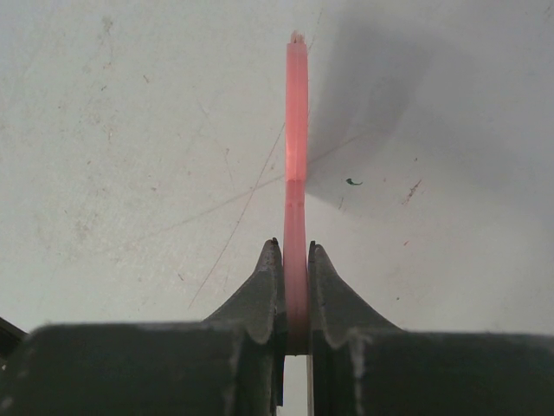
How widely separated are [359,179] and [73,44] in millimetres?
261

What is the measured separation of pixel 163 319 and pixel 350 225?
174 mm

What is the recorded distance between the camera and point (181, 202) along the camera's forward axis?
31.1 cm

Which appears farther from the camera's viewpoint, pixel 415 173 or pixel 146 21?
pixel 146 21

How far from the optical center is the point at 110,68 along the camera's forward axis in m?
0.32

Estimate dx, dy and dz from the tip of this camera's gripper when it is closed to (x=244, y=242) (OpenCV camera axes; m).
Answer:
(-0.034, 0.011, 0.155)

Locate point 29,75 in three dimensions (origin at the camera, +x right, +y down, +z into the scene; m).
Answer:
(-0.207, -0.111, 0.326)

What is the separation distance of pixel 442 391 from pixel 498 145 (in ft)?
0.96

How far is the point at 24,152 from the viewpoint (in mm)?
330

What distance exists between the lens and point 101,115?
0.32m

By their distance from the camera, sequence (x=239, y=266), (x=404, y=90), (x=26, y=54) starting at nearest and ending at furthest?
(x=404, y=90)
(x=239, y=266)
(x=26, y=54)

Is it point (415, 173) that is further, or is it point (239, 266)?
point (239, 266)

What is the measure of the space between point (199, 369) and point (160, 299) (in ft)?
1.00

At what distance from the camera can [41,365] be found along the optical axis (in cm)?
3.4

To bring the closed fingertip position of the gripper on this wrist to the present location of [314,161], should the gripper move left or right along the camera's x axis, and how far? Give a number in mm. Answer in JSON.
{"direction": "right", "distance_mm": 21}

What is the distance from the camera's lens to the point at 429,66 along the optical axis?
276 millimetres

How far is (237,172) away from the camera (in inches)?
11.92

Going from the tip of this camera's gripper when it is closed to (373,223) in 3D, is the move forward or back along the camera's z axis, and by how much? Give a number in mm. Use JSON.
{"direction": "forward", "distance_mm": 139}

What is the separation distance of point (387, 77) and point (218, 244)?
0.614 feet

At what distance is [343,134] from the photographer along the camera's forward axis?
0.947 ft

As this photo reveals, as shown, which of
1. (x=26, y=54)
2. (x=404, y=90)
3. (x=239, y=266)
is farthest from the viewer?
(x=26, y=54)

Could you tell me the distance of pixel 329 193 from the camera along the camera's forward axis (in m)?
0.29

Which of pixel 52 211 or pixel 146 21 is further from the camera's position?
pixel 52 211

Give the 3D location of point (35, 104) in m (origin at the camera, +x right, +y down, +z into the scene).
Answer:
(-0.203, -0.087, 0.327)

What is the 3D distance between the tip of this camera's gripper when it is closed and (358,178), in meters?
0.15

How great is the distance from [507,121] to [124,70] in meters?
0.31

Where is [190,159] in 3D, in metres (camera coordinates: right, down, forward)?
(-0.069, -0.040, 0.308)
